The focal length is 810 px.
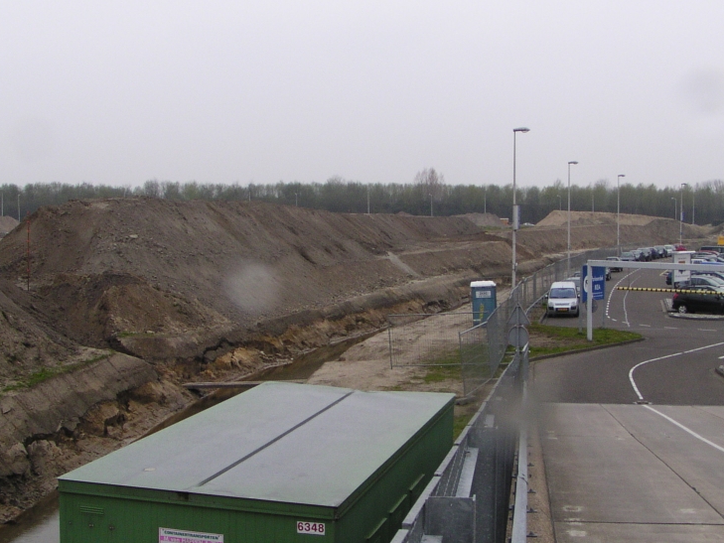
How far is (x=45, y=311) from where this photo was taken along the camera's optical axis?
30289 millimetres

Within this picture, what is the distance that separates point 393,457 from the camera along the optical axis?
23.9ft

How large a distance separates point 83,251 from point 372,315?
16.2 m

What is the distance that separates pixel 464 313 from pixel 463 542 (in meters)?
35.5

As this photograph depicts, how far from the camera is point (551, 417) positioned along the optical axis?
18.6m

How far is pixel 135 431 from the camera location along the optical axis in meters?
23.0

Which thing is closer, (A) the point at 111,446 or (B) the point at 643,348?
(A) the point at 111,446

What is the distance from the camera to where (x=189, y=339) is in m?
31.4

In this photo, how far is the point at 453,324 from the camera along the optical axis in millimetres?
38095

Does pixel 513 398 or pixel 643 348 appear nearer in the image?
pixel 513 398

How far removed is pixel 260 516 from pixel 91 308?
28116mm

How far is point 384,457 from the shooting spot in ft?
23.4

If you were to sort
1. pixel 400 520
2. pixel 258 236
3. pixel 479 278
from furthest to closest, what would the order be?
pixel 479 278 → pixel 258 236 → pixel 400 520

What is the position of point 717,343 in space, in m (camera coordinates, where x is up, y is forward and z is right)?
(-2.92, 32.98, 14.34)

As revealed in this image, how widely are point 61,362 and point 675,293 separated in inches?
1271

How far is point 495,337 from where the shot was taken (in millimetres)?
22478

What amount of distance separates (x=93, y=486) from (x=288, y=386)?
4.09 meters

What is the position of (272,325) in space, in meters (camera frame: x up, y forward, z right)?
(-2.47, 37.37, -4.12)

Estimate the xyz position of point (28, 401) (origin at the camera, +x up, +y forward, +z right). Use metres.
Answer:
(-3.21, 20.06, -8.25)

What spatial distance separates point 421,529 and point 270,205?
57.7 metres

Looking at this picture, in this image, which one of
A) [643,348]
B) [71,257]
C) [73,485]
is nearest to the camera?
[73,485]

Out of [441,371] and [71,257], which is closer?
[441,371]

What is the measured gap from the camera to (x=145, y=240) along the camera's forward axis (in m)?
40.7
